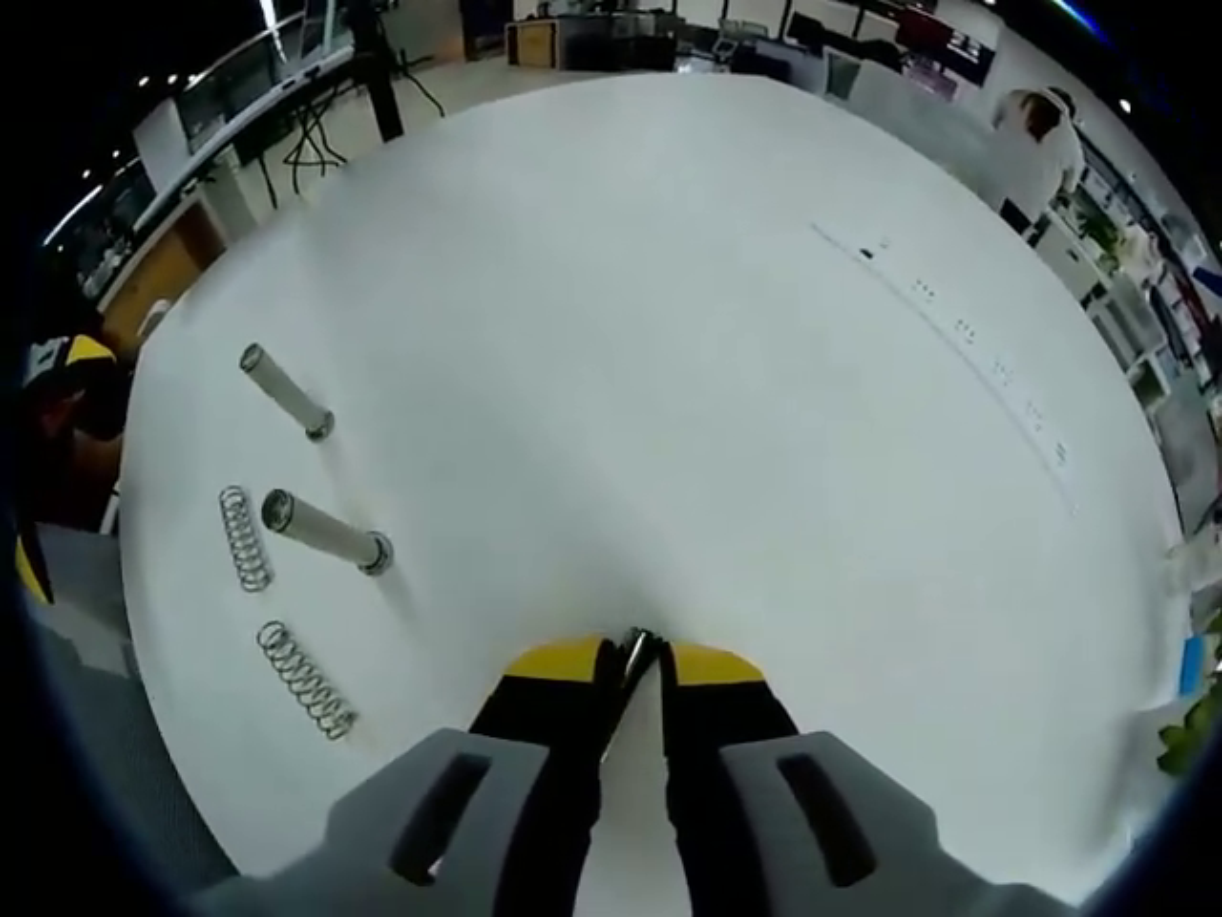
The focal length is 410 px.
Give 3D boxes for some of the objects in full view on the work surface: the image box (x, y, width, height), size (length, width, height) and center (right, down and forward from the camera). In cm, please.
1. metal cylinder: [262, 489, 131, 86], [1.5, 1.2, 5.9], [-8.8, 2.5, 10.6] cm

